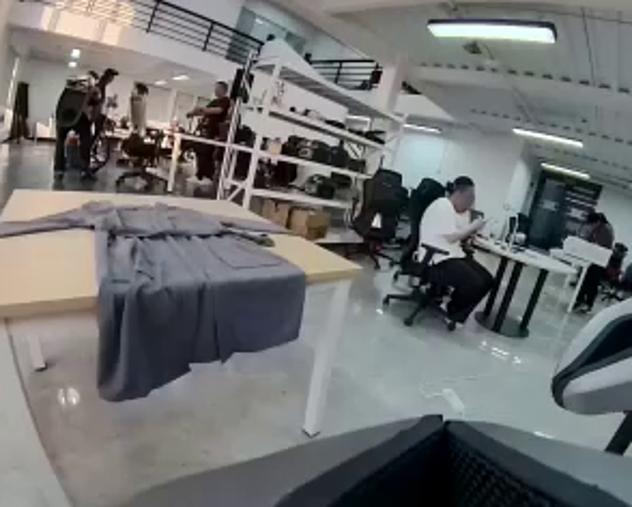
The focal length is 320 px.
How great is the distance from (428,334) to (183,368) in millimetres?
1949

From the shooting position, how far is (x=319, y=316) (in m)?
2.369

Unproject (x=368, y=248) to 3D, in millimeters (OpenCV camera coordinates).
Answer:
(665, -72, 4200)

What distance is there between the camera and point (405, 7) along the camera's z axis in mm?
2823

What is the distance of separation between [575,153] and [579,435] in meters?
4.671

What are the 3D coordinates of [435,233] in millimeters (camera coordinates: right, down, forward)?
(857, -157, 2267)

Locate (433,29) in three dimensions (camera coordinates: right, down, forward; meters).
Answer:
(0.895, -2.045, 2.462)

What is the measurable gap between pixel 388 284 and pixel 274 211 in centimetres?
139.5

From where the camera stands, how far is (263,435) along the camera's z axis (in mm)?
1257

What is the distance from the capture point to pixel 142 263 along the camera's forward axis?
750 millimetres

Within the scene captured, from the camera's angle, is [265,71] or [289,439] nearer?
[289,439]

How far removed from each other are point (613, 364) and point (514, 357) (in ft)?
7.887

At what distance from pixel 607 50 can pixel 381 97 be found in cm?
298.4

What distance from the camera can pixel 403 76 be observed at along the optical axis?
4.301 metres

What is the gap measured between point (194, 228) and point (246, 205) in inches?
82.90

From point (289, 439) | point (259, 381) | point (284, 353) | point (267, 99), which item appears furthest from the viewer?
point (267, 99)

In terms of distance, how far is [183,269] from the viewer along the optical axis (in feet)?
2.539

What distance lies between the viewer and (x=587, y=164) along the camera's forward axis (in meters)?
3.789

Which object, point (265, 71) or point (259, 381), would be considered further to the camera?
point (265, 71)

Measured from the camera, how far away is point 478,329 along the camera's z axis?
2.466 meters

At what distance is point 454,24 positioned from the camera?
2.232m

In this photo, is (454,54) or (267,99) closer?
(267,99)

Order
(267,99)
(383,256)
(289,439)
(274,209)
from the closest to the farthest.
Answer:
(289,439), (267,99), (274,209), (383,256)
